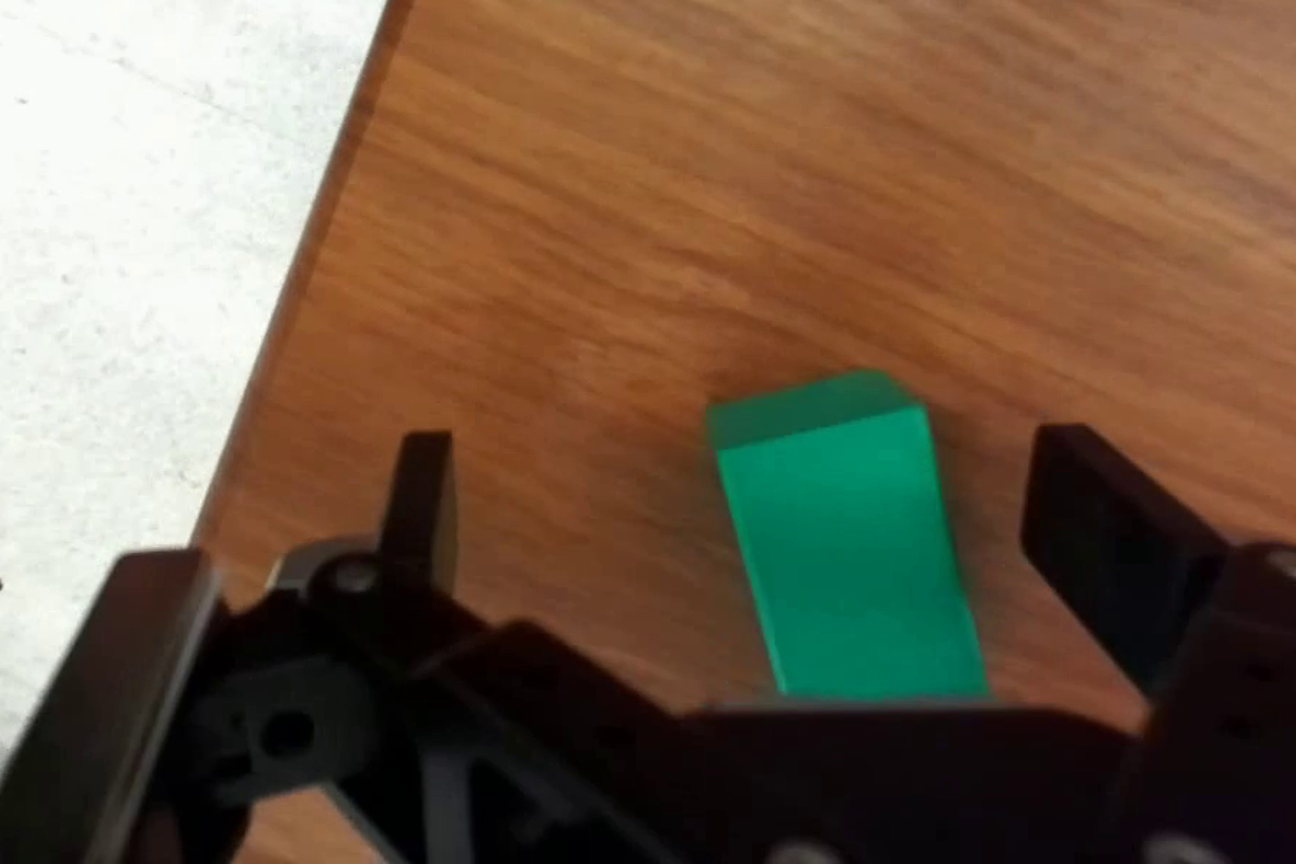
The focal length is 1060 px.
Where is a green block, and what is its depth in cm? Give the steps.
Pixel: (820, 444)
Edges: (748, 574), (946, 527)
Size in pixels = sqrt((946 - 748)^2 + (574 - 527)^2) = 204 px
True size ≈ 2.9 cm
Depth = focal length * true size / size in pixels = 1060 * 2.9 / 204 = 15.1 cm
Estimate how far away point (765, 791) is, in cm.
7.5
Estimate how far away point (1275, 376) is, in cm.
16.7
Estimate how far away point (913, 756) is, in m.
0.09
